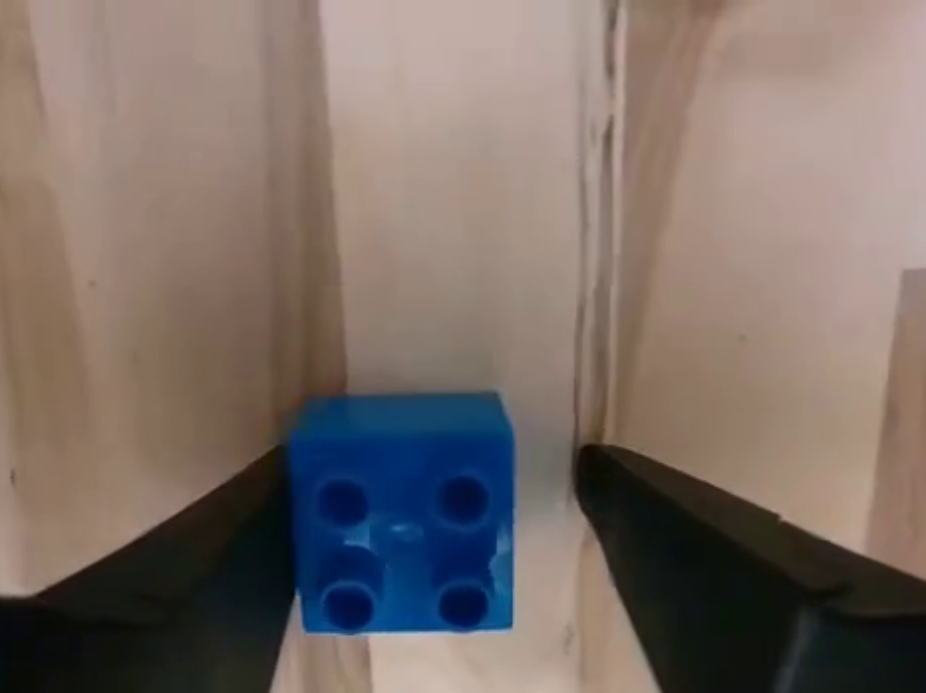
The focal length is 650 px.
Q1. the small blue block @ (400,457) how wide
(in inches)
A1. Around 1.2in

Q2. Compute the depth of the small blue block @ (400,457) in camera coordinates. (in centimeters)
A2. Around 8.7cm

